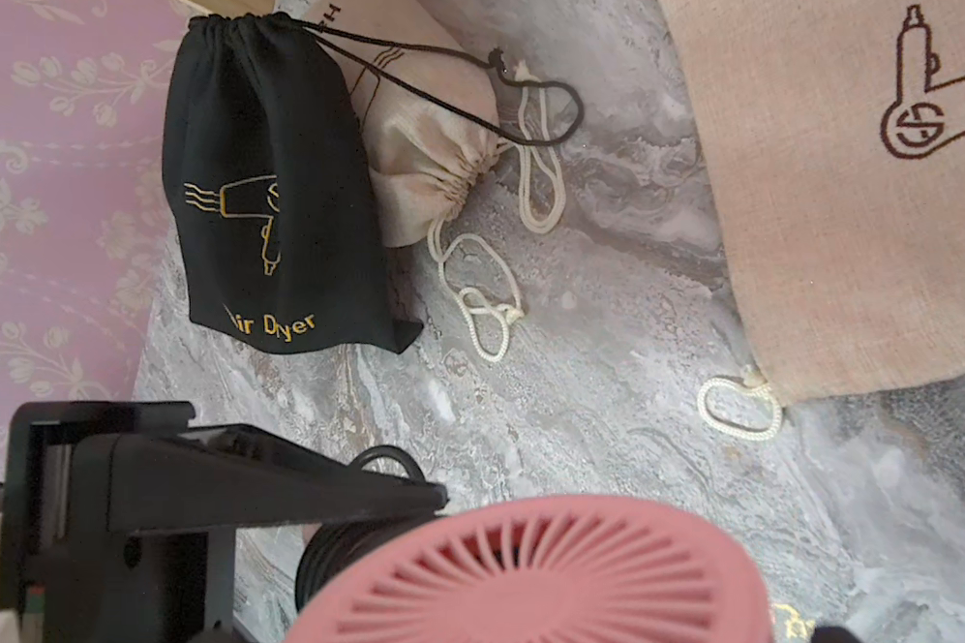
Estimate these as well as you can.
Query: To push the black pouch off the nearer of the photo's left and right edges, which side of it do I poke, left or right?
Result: right
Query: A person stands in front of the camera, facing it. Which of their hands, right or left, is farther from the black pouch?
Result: left
